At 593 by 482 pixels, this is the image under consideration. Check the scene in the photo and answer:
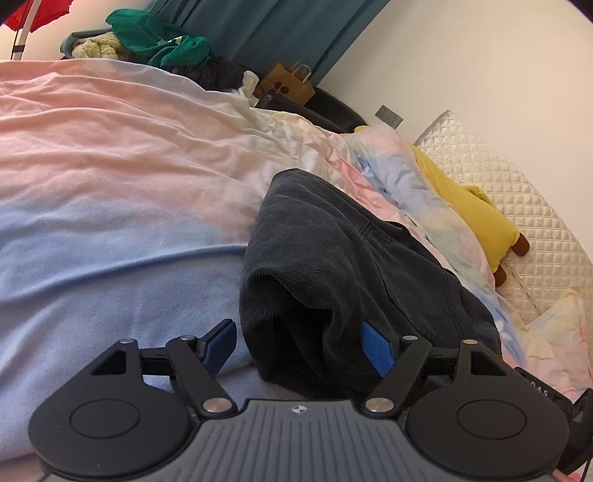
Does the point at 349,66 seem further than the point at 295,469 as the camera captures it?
Yes

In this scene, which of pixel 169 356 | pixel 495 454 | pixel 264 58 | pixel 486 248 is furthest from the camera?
pixel 264 58

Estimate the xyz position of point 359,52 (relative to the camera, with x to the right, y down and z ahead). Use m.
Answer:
(0.410, -1.405, 1.452)

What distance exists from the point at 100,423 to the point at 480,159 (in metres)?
1.370

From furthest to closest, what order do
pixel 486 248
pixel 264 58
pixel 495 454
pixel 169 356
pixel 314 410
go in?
1. pixel 264 58
2. pixel 486 248
3. pixel 169 356
4. pixel 314 410
5. pixel 495 454

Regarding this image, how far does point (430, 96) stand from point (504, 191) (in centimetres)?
68.2

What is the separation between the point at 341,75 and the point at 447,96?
0.776m

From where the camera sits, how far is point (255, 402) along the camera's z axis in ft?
0.201

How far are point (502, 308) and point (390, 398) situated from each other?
95.5 centimetres

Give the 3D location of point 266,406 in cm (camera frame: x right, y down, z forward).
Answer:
(-0.8, 3.6, 6.0)

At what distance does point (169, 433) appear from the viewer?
0.155ft

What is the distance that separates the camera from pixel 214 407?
0.197 feet

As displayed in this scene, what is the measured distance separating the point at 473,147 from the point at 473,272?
706 mm

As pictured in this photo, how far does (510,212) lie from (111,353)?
1261mm

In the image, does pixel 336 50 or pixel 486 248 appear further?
pixel 336 50

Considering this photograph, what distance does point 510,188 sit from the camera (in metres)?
0.891

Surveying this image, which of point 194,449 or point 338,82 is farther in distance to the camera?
point 338,82

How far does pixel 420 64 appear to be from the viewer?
1.193 m

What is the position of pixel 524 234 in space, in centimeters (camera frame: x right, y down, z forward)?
(91.2, -10.3, 83.6)

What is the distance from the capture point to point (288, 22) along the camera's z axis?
124.9cm

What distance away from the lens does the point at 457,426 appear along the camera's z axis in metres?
0.047

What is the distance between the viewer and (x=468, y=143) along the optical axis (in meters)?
1.031

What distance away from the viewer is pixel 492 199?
3.084 feet
